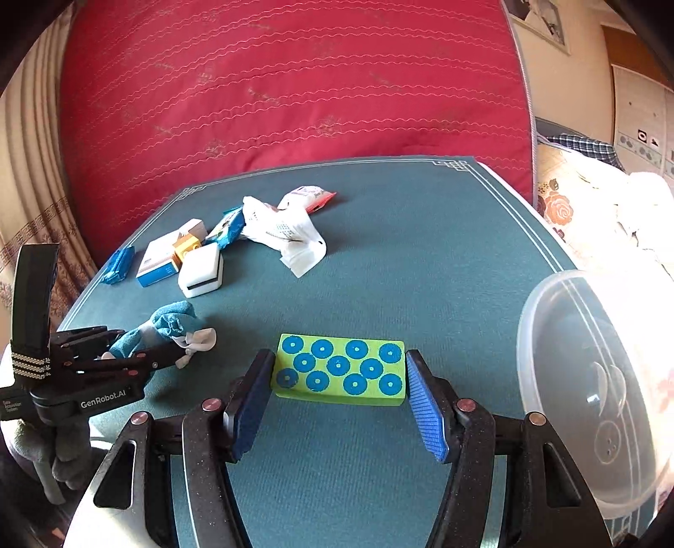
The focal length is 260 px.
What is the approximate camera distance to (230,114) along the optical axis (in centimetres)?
54.5

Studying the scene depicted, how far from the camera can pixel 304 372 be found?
4.34 inches

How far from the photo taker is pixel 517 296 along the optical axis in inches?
8.32

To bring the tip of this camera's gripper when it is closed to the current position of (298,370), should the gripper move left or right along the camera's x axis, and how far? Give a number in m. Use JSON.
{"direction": "left", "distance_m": 0.018}

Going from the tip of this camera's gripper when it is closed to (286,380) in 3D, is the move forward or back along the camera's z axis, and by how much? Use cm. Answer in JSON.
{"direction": "back", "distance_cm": 2.2}

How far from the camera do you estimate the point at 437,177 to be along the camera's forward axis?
43.4cm

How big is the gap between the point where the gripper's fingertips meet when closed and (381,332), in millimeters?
85

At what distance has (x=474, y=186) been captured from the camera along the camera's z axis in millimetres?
396

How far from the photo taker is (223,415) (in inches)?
2.77

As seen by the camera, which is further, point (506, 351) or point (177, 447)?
point (506, 351)

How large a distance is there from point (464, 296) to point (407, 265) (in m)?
0.069

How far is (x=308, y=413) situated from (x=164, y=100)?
85.8cm

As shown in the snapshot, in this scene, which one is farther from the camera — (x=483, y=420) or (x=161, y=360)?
(x=161, y=360)

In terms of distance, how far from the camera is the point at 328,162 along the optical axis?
55.2cm

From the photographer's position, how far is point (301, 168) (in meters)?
0.549

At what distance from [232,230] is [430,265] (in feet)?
0.811

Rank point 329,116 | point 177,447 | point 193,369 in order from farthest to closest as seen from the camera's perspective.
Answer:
point 329,116 > point 193,369 > point 177,447

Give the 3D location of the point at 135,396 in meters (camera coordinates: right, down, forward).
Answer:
(-0.128, 0.070, 0.117)

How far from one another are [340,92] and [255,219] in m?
0.489

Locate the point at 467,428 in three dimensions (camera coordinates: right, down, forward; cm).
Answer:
(3.9, 4.3, 6.3)

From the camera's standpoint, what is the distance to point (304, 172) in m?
0.521

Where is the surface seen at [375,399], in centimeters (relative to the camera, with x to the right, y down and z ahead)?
(1.6, 4.9, 10.3)

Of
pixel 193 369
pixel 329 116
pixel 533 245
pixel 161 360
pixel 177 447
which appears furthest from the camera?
pixel 329 116

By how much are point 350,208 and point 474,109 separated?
0.541 m

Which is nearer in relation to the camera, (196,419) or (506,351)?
(196,419)

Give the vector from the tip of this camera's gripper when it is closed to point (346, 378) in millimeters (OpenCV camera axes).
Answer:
(3, 3, -21)

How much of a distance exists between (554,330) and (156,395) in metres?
0.358
